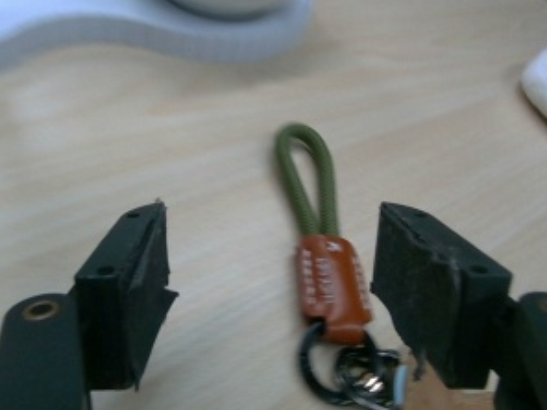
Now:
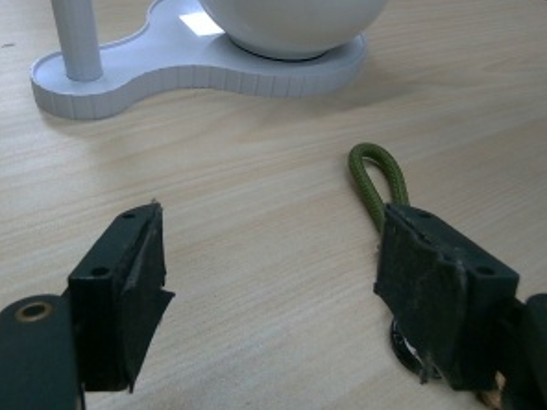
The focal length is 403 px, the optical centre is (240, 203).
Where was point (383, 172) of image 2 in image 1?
[313, 158]
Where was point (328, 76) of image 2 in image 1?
[262, 40]
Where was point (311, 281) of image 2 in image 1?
[215, 288]
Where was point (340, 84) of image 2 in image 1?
[277, 49]
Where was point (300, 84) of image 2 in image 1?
[230, 47]
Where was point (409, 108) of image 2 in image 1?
[348, 82]
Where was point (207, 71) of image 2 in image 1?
[122, 24]
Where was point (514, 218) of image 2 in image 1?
[441, 214]
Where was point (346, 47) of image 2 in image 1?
[290, 7]
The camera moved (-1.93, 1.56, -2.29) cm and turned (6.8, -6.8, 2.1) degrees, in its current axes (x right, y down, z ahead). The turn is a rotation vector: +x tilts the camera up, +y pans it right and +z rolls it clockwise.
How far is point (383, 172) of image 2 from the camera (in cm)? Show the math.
In image 1: (313, 158)
Lens distortion: small
Corrected for the turn = (313, 158) rotated by (-6.8, 6.8, -2.1) degrees = (362, 202)
Shift in y = 202 - 172 = 30 px
Pixels from centre = 202 - 203 = -1 px
Depth = (focal length * move down - pixels from centre * move ahead) / shift = (403 * 1.56 - (-1) * (-2.29)) / 30 = (628.68 - 2.29) / 30 = 626.39 / 30 = 20.9 cm
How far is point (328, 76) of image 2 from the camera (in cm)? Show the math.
In image 1: (262, 40)
Lens distortion: small
Corrected for the turn = (262, 40) rotated by (-6.8, 6.8, -2.1) degrees = (304, 90)
Shift in x = 304 - 328 = -24 px
Pixels from centre = 304 - 240 = 64 px
Depth = (focal length * move right - pixels from centre * move ahead) / shift = (403 * (-1.93) - 64 * (-2.29)) / (-24) = (-777.79 - (-146.56)) / (-24) = -631.23 / (-24) = 26.3 cm
